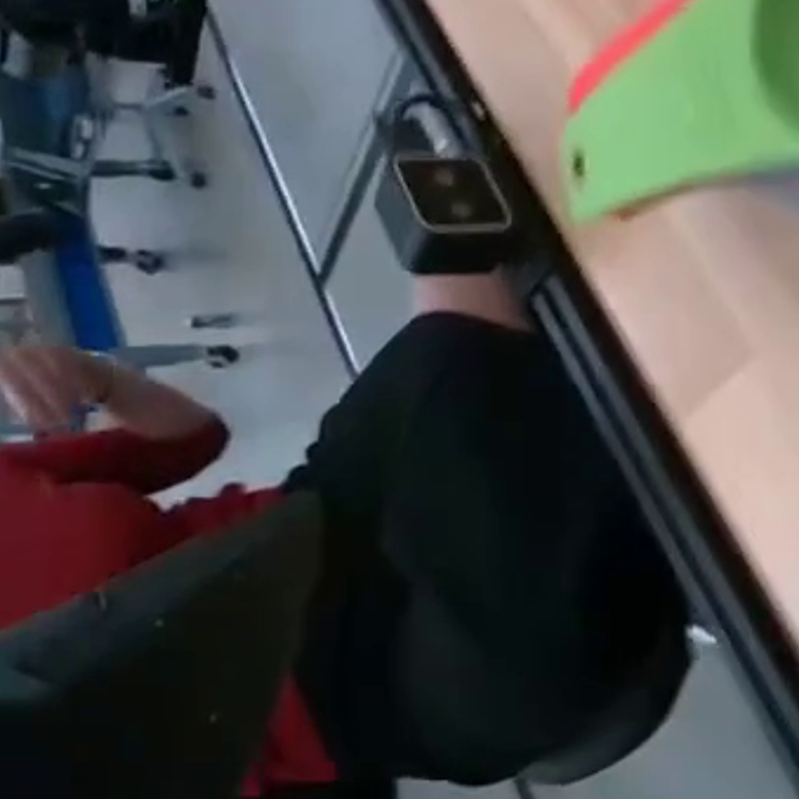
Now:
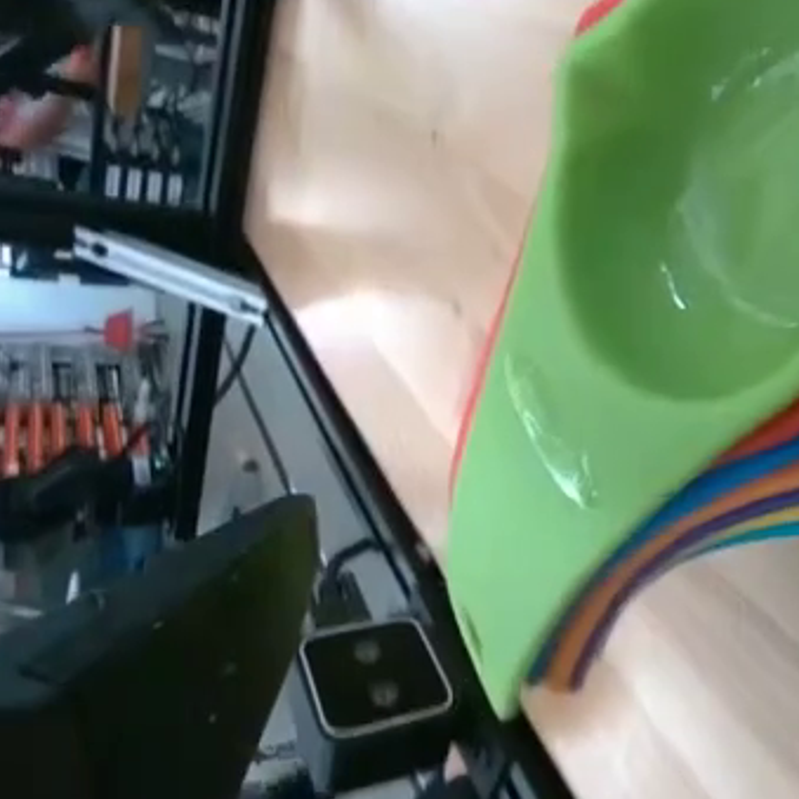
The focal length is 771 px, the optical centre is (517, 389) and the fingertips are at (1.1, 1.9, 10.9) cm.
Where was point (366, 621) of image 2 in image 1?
[434, 153]
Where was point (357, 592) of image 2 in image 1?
[421, 131]
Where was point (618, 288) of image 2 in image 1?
out of view
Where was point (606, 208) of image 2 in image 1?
out of view
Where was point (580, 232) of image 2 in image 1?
out of view
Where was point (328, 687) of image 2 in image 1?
[421, 196]
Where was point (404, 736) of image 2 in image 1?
[468, 242]
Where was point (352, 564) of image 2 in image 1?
[415, 110]
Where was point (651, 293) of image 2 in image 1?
out of view
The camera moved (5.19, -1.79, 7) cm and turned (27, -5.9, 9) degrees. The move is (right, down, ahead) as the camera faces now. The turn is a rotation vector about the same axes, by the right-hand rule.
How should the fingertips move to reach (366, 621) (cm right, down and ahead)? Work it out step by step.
In image 1: (434, 153)
Lens distortion: small
Corrected for the turn = (434, 153) rotated by (-27, 5.9, -9) degrees = (510, 533)
Parallax in x = 510 - 366 = 144 px
Pixels from centre = 510 - 517 = -7 px
Depth = (focal length * move right - pixels from centre * move ahead) / parallax = (771 * 5.19 - (-7) * 7) / 144 = (4001.49 - (-49)) / 144 = 4050.49 / 144 = 28.1 cm
Right of the camera = (x - centre x) * depth / focal length = (366 - 517) * 28.1 / 771 = -5.5 cm
Down from the camera = (y - centre y) * depth / focal length = (621 - 389) * 28.1 / 771 = 8.5 cm
From the fingertips = (right, down, depth) - fingertips = (-5.5, 8.5, 28.1) - (1.1, 1.9, 10.9) = (-6.6, 6.6, 17.2) cm
Between the fingers? no
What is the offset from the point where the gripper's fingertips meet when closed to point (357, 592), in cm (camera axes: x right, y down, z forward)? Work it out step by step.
In image 1: (421, 131)
Lens distortion: small
Corrected for the turn = (421, 131) rotated by (-27, 5.9, -9) degrees = (495, 515)
Parallax in x = 495 - 357 = 138 px
Pixels from centre = 495 - 517 = -22 px
Depth = (focal length * move right - pixels from centre * move ahead) / parallax = (771 * 5.19 - (-22) * 7) / 138 = (4001.49 - (-154)) / 138 = 4155.49 / 138 = 30.1 cm
Right of the camera = (x - centre x) * depth / focal length = (357 - 517) * 30.1 / 771 = -6.2 cm
Down from the camera = (y - centre y) * depth / focal length = (592 - 389) * 30.1 / 771 = 7.9 cm
From the fingertips = (right, down, depth) - fingertips = (-6.2, 7.9, 30.1) - (1.1, 1.9, 10.9) = (-7.3, 6.0, 19.2) cm
Between the fingers? no
